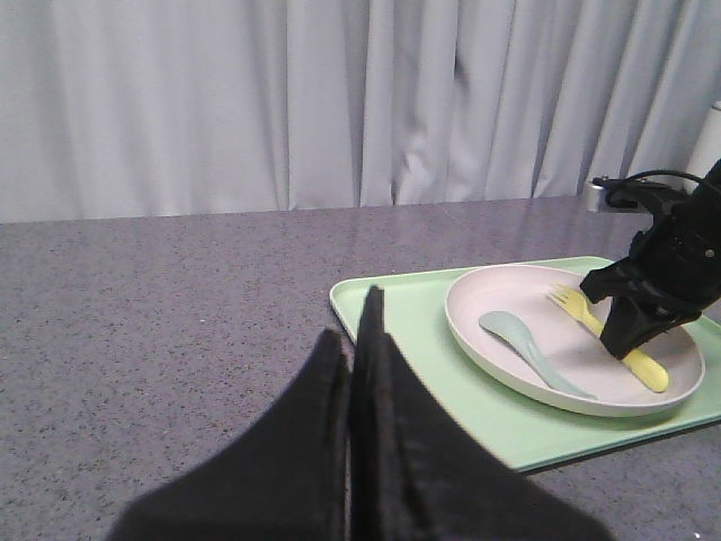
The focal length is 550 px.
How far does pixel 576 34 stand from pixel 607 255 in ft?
1.08

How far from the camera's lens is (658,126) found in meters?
0.95

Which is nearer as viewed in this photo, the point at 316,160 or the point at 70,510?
the point at 70,510

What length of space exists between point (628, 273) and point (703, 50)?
26.43 inches

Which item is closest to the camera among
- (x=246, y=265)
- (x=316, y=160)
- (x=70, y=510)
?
(x=70, y=510)

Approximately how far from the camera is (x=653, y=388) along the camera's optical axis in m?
0.47

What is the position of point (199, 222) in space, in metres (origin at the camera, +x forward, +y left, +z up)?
(0.716, 0.209, 0.029)

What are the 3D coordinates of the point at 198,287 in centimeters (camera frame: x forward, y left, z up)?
(56.7, 16.7, -4.4)

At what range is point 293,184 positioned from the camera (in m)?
0.77

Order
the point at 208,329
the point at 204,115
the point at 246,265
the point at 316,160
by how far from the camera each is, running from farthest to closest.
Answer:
the point at 316,160 > the point at 204,115 > the point at 246,265 > the point at 208,329

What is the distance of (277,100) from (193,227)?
0.20 meters

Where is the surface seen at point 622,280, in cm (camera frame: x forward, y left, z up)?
(43.3, -20.3, -2.7)

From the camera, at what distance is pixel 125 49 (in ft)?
2.06

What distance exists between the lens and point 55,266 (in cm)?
58.2

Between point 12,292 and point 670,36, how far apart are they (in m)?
0.96

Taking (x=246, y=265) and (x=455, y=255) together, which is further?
(x=455, y=255)

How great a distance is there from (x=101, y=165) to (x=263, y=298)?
0.945 feet

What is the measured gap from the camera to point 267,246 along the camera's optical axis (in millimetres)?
672

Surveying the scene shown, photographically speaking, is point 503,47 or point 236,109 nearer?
point 236,109

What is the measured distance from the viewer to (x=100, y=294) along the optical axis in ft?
1.77

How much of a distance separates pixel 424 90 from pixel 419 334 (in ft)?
1.30

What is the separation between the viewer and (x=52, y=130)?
2.106 ft

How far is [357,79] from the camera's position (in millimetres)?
742
